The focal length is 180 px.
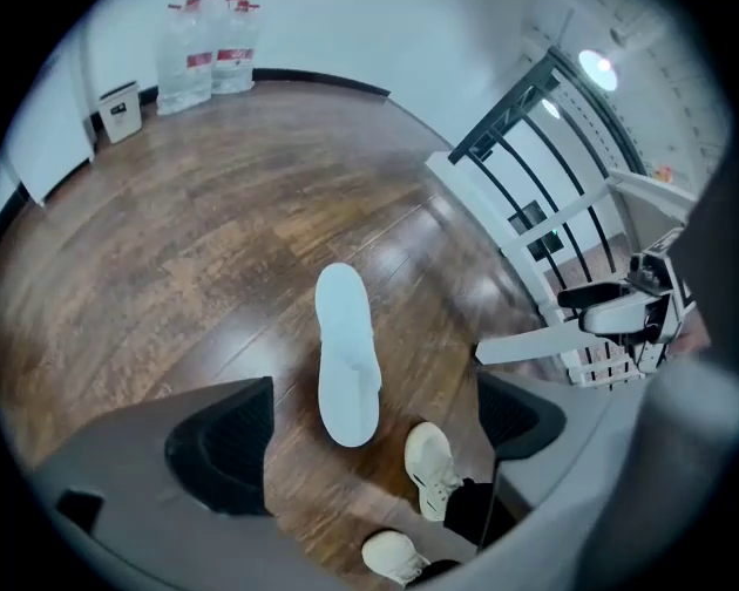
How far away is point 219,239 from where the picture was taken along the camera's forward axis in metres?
0.29

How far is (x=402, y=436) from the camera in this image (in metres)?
0.32

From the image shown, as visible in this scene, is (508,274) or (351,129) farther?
(508,274)

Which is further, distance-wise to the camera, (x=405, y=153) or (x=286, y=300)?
(x=405, y=153)

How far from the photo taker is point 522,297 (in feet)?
2.79

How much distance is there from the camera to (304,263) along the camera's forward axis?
35.8cm

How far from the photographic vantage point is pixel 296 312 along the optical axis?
31.9 centimetres

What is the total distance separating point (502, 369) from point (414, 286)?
46.4cm

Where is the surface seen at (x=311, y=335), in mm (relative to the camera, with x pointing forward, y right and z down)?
(316, -108, 75)

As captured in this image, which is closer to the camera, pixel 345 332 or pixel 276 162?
pixel 345 332

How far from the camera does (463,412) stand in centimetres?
40.0

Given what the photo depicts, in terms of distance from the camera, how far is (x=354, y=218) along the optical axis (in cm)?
46.4

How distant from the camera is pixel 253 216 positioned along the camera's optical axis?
338 mm

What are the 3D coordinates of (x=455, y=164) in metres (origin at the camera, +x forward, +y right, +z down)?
(0.833, 0.503, -0.771)

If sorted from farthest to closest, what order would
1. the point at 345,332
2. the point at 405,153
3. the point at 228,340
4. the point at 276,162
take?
the point at 405,153 > the point at 276,162 > the point at 345,332 > the point at 228,340

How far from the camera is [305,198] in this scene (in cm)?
41.5

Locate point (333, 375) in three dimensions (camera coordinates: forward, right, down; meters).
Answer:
(0.307, -0.066, 0.148)

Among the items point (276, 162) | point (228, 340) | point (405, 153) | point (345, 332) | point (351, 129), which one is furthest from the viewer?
point (405, 153)

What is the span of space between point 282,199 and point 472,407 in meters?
0.76

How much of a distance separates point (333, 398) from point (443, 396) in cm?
28.0

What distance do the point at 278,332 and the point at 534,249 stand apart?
1.64 meters

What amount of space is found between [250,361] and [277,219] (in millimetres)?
303

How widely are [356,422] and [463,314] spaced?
44.6 cm
